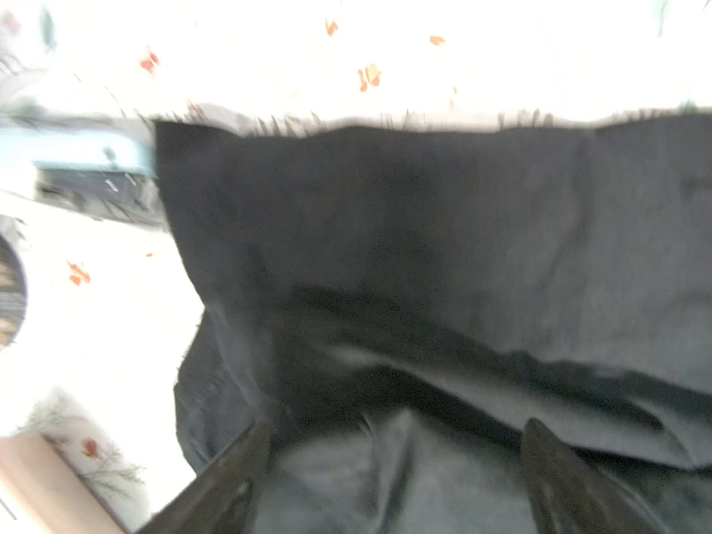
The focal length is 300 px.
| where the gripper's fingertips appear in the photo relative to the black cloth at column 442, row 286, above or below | Below. |
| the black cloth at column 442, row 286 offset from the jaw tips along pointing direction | 7 cm. |
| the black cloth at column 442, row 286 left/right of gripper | Right. |
